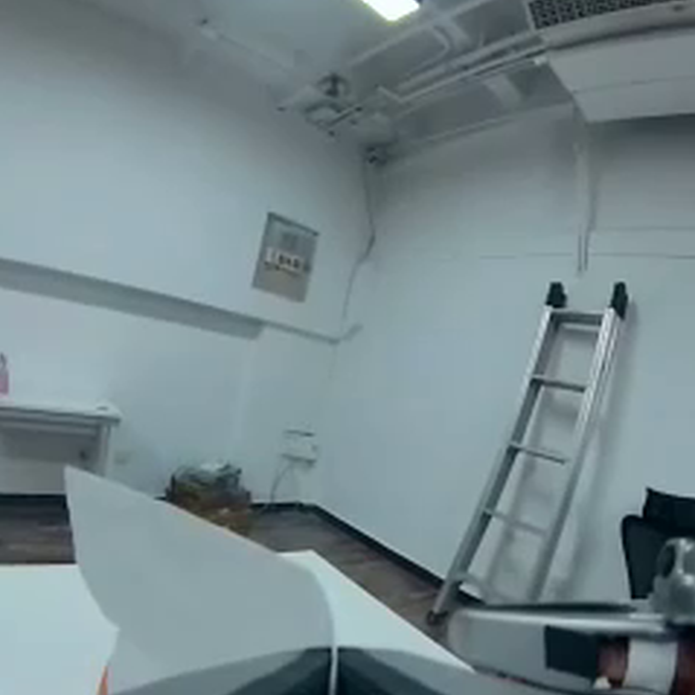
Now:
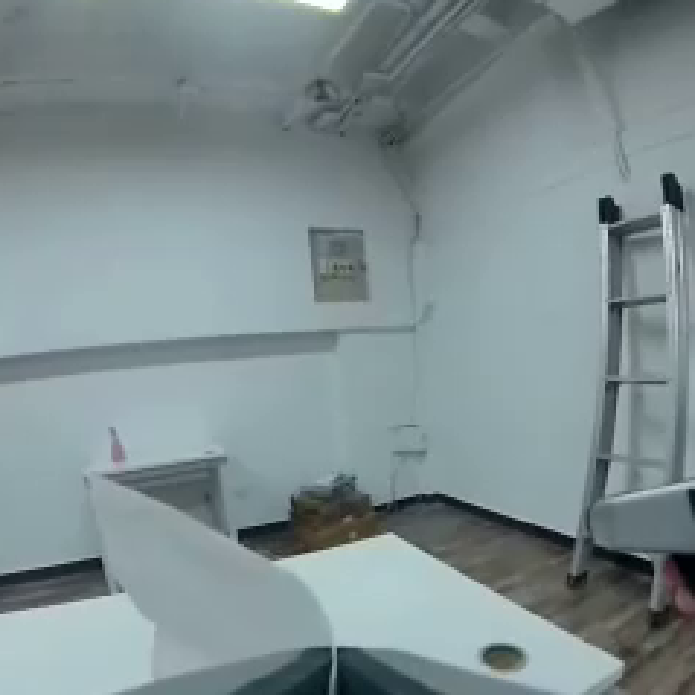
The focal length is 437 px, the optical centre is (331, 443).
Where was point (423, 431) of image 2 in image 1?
[316, 442]
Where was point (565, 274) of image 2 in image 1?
[497, 339]
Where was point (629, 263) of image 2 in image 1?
[559, 348]
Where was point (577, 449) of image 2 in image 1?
[465, 499]
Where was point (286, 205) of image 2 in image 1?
[253, 183]
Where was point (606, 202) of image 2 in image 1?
[556, 287]
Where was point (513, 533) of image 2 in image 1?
[382, 560]
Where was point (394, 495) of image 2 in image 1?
[273, 497]
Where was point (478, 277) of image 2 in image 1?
[414, 314]
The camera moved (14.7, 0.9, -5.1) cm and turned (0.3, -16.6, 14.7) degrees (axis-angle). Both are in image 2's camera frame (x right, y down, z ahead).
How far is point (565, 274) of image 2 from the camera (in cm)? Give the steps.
Match in image 1: (497, 339)
Lens distortion: too large to triangulate
Depth by eye ≈ 197.5 cm
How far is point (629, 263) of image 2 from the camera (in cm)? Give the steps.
Match in image 1: (559, 348)
Lens distortion: too large to triangulate
Depth by eye ≈ 166.0 cm
